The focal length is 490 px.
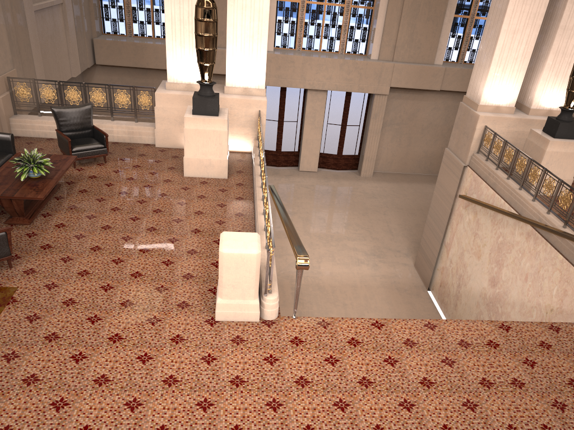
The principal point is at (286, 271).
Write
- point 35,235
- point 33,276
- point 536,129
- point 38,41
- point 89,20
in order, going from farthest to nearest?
point 89,20
point 38,41
point 536,129
point 35,235
point 33,276

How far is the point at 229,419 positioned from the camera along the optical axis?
3.92m

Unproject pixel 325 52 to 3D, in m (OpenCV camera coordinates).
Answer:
(1.20, -6.84, 15.42)

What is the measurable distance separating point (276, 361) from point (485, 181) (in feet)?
20.7

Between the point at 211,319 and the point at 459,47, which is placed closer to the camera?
the point at 211,319

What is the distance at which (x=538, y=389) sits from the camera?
14.8 feet

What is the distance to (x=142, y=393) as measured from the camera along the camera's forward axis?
4.07 meters

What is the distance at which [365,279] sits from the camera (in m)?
11.4

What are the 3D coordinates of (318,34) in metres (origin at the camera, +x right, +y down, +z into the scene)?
(0.97, -7.31, 15.20)

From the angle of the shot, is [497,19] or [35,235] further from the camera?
[497,19]

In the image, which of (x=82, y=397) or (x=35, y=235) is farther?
(x=35, y=235)

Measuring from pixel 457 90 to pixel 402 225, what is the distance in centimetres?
515

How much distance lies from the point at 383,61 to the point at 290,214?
5693mm

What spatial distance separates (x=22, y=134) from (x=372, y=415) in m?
8.11

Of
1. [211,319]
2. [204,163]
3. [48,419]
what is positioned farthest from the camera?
[204,163]

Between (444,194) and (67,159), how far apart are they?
24.0ft

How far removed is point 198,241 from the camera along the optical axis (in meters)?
6.25

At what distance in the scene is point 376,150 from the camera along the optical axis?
16405 millimetres

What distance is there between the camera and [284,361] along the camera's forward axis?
4534 millimetres

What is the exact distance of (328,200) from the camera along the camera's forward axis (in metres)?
15.0

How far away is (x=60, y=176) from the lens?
652 cm

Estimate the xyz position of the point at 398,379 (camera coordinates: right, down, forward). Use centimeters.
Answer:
(101, 98, 447)

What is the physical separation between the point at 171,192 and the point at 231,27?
3.16 m
